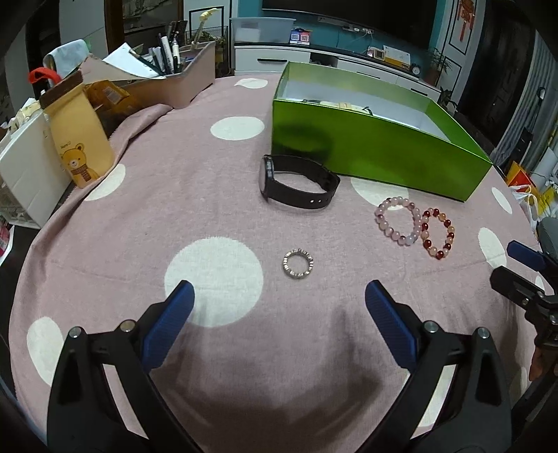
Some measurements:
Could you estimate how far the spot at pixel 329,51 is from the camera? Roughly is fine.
approximately 129 centimetres

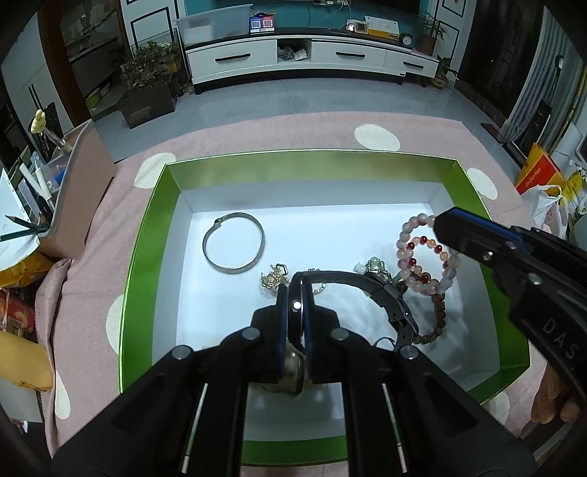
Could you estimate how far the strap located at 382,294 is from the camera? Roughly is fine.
approximately 12 centimetres

